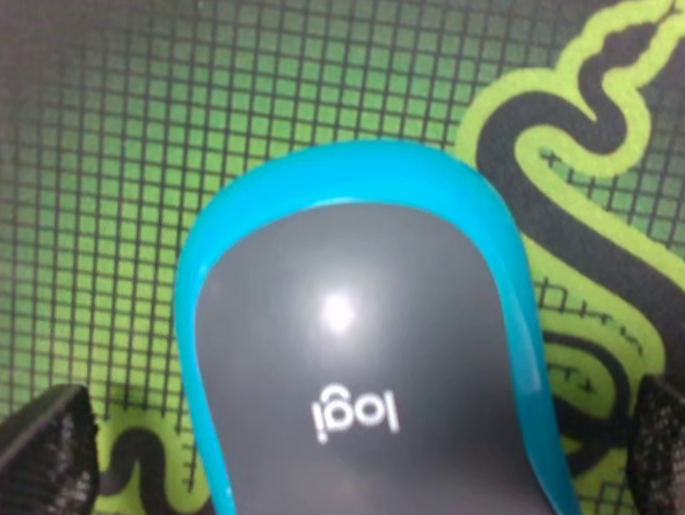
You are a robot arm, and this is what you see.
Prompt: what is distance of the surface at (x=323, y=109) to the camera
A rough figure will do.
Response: About 5 inches

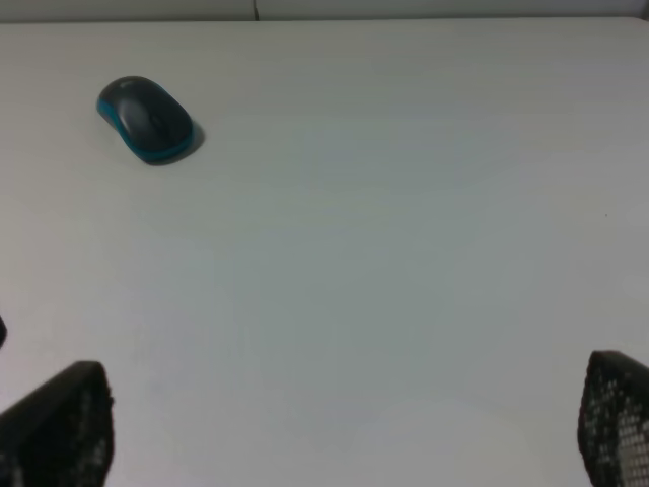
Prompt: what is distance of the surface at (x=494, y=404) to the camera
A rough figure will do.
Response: About 16 inches

